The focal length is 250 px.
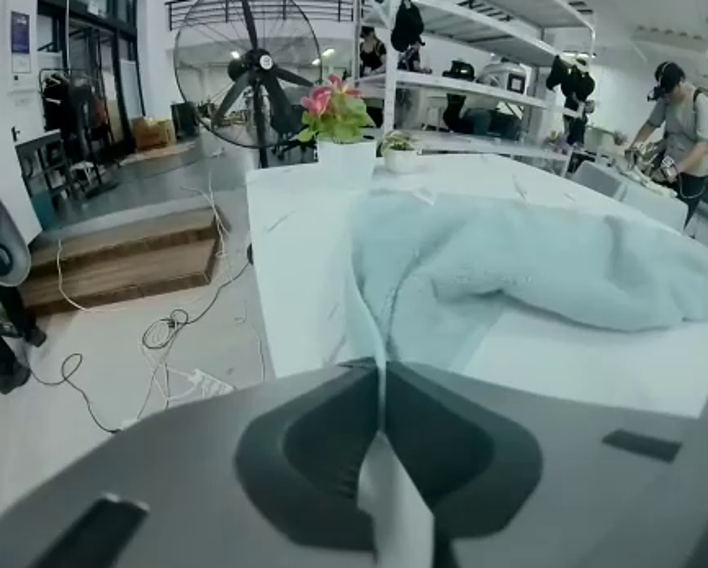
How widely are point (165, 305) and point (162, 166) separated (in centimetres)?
238.2

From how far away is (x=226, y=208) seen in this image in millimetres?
1672

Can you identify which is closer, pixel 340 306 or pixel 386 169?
pixel 340 306

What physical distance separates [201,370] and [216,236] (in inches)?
37.41

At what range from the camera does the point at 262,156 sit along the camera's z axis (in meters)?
1.17

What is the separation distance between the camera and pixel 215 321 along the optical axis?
1118 mm

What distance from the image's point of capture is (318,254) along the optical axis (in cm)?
21.6

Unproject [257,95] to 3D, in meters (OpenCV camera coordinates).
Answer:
(-0.490, -0.881, 0.952)

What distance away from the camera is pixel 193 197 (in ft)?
5.13

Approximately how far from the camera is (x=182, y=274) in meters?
1.24

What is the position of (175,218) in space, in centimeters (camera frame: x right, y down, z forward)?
(-124.2, -41.0, 149.4)

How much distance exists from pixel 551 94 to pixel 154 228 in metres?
3.46

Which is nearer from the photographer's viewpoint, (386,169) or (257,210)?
(257,210)

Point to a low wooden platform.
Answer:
[125, 257]

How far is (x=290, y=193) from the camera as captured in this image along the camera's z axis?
32.9 cm

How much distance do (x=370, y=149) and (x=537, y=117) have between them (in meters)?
2.78

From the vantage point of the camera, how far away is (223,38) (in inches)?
27.04

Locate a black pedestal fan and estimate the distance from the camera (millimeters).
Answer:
(247, 53), 765 millimeters

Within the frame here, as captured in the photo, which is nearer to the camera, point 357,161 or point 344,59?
point 357,161
